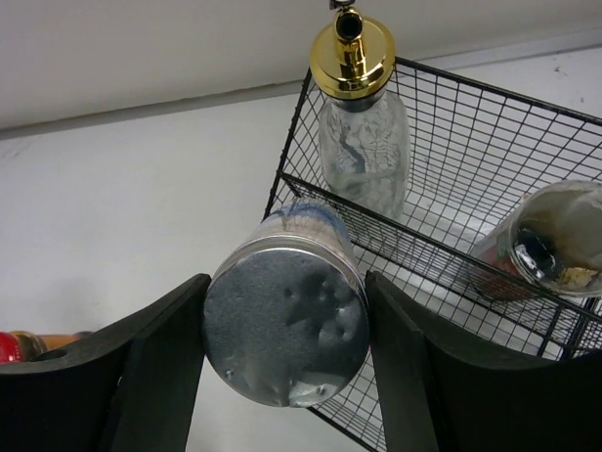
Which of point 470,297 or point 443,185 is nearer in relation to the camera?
point 470,297

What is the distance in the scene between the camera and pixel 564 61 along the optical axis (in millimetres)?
437

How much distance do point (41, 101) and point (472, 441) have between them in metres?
0.707

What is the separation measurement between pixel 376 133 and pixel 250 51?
33.7cm

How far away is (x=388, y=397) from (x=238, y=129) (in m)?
0.466

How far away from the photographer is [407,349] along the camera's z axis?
91 mm

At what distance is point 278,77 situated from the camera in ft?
1.742

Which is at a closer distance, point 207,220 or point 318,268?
point 318,268

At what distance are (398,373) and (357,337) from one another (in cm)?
2.5

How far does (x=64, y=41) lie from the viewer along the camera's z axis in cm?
46.7

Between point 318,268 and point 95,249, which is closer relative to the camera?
point 318,268

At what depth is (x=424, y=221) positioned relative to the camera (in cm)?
42.2

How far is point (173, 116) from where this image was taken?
562 mm

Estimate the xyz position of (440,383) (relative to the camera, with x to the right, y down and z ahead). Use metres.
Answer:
(0.025, 0.029, 0.069)

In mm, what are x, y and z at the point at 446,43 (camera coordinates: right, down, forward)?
(177, -223, 470)

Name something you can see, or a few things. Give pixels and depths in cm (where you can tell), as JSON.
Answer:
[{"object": "gold-topped clear glass bottle", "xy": [360, 140]}, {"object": "silver-capped white cylindrical bottle", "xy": [281, 336], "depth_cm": 12.5}]

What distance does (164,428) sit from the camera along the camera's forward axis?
0.097 metres

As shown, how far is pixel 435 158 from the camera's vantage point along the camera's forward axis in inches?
17.13
